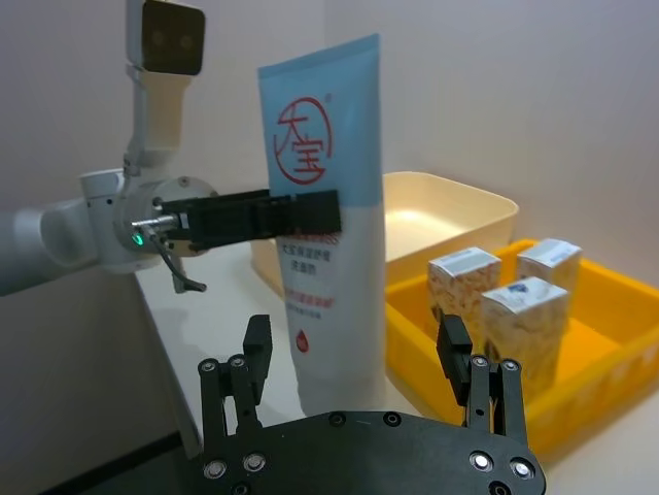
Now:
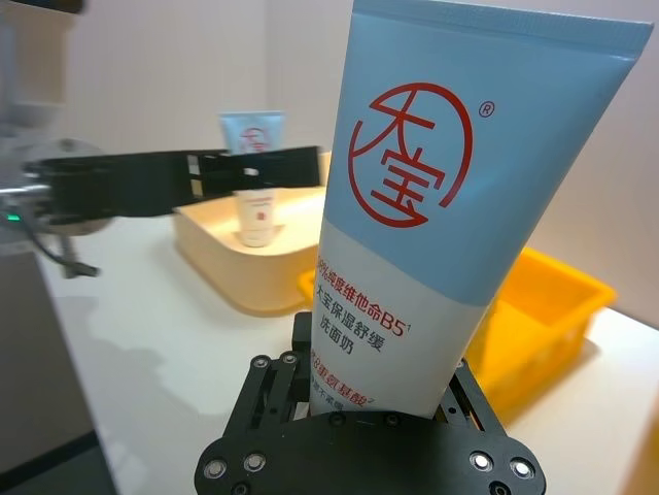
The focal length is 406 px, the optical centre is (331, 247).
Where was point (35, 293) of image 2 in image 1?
[127, 305]
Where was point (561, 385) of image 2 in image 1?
[641, 406]
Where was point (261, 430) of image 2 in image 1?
on the gripper
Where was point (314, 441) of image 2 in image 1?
on the gripper
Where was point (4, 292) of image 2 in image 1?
[103, 304]
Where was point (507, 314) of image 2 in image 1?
[579, 332]
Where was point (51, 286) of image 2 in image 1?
[149, 299]
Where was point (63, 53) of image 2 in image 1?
[180, 106]
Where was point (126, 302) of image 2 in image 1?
[212, 314]
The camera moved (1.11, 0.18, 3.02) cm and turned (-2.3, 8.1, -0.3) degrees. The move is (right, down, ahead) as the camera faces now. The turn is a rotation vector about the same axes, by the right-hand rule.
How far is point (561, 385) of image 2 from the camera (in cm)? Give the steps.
Same point in image 1: (641, 406)
Lens distortion: small
Without the rotation = (641, 406) rotated by (2.3, -8.1, 0.3) degrees = (554, 376)
Parallax in y = 376 - 385 = -9 px, too small to triangulate
Depth ≈ 36.0 cm
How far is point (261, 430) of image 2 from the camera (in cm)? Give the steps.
Same point in image 1: it moves with the camera, so can't triangulate
Depth ≈ 11.7 cm
